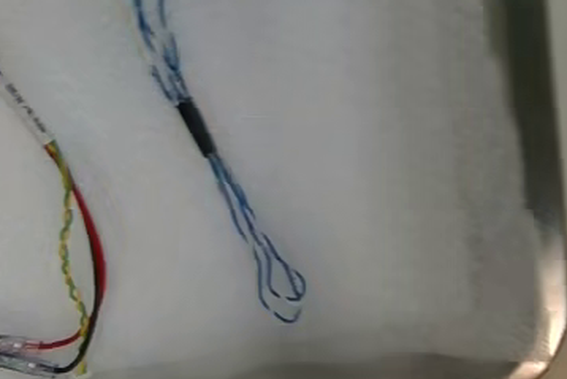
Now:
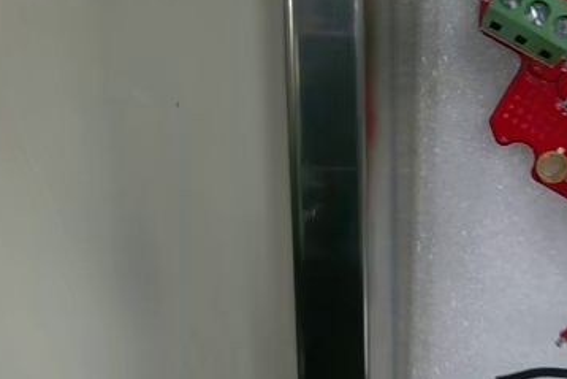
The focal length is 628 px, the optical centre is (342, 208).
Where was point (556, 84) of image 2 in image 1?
out of view
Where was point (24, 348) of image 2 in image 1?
out of view
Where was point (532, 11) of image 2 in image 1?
out of view
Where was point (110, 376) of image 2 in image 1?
out of view
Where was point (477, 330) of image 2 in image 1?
out of view
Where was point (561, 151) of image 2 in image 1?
out of view
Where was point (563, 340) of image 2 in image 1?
out of view
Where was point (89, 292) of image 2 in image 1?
out of view
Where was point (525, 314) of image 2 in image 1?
out of view
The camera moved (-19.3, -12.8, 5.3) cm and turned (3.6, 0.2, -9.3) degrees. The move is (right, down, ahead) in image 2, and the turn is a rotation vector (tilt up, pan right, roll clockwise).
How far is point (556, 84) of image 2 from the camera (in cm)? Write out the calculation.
Match in image 1: out of view, so can't triangulate
Depth ≈ 11.3 cm
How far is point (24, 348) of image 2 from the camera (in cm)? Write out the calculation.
Match in image 1: out of view, so can't triangulate
Depth ≈ 13.6 cm
